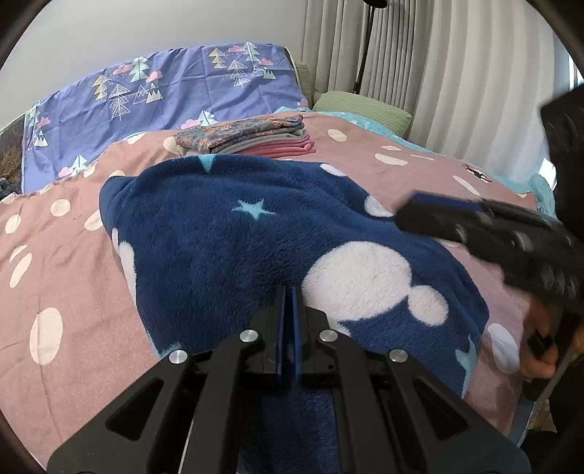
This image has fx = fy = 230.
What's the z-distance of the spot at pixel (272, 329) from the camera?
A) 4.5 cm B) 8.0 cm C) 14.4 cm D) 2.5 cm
B
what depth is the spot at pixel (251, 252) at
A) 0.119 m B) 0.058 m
A
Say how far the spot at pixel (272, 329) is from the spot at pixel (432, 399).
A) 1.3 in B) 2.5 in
B
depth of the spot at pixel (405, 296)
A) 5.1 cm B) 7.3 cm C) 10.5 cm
C
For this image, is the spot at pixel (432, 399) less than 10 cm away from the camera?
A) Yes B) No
A
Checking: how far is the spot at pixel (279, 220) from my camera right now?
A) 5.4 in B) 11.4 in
A
